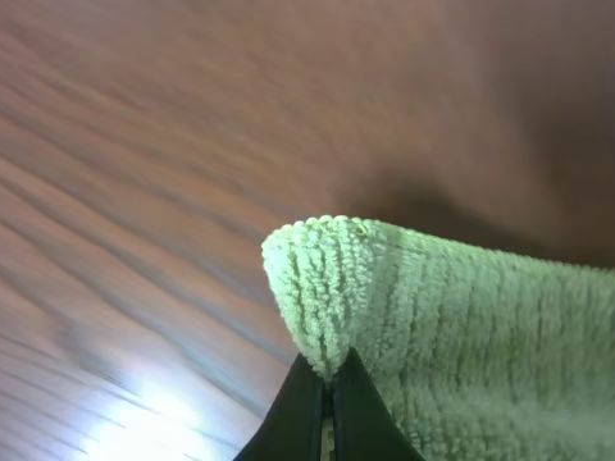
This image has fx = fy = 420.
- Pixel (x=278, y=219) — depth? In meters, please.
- 0.147 metres.
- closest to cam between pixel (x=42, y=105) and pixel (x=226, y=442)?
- Pixel (x=226, y=442).
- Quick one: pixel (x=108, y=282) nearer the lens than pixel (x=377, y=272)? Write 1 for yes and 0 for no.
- 0
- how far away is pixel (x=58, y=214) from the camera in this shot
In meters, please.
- 0.157 metres.
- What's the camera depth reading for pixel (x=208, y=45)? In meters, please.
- 0.165 metres.
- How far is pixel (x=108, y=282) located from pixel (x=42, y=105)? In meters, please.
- 0.078 metres.
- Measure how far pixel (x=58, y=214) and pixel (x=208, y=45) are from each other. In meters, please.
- 0.086 metres.
